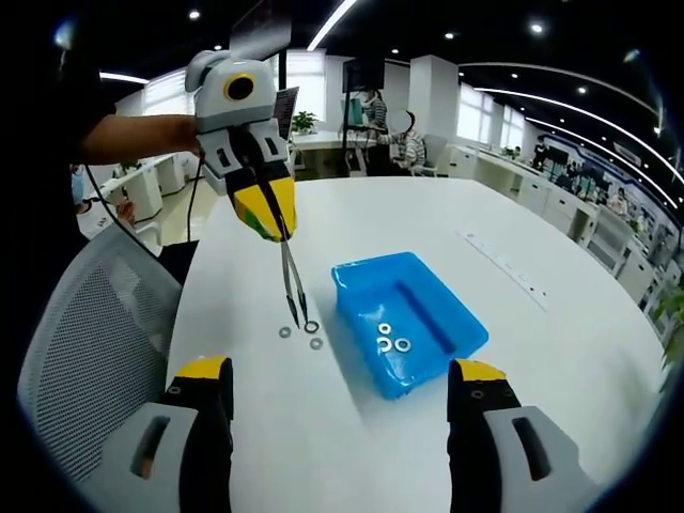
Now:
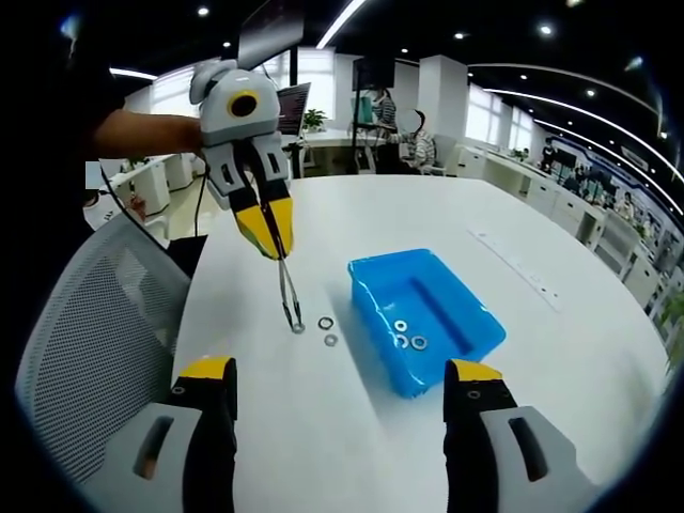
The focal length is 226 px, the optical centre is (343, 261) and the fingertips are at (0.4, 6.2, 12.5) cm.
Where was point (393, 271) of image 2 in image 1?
[378, 275]
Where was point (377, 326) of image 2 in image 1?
[361, 329]
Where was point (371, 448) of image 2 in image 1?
[358, 449]
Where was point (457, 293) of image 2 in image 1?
[441, 295]
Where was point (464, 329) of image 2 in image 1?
[447, 331]
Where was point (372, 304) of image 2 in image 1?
[356, 307]
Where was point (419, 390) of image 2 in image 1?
[402, 391]
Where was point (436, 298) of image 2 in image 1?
[420, 301]
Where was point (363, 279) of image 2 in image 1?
[348, 283]
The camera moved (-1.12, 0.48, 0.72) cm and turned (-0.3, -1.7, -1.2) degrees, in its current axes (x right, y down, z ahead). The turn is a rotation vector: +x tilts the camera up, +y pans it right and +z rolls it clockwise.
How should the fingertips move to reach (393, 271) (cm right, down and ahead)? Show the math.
Same point in image 1: (378, 275)
Lens distortion: small
Without the rotation = (378, 275) rotated by (0.3, 1.7, 1.2) degrees = (385, 275)
Parallax in x = 385 - 393 = -8 px, too small to triangulate
Depth by eye: about 30.1 cm
Right of the camera: about 6.8 cm
Down from the camera: about 1.4 cm
Offset = (right, down, depth) - fingertips = (6.8, 1.4, 30.1) - (0.4, 6.2, 12.5) = (6.4, -4.8, 17.6) cm
Is that point where the fingertips would close? no
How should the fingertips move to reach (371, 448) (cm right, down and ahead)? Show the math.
Same point in image 1: (358, 449)
Lens distortion: too large to triangulate
Depth by eye: about 14.4 cm
Right of the camera: about 2.4 cm
Down from the camera: about 16.1 cm
Offset = (right, down, depth) - fingertips = (2.4, 16.1, 14.4) - (0.4, 6.2, 12.5) = (2.0, 9.9, 1.9) cm
Is that point where the fingertips would close? no
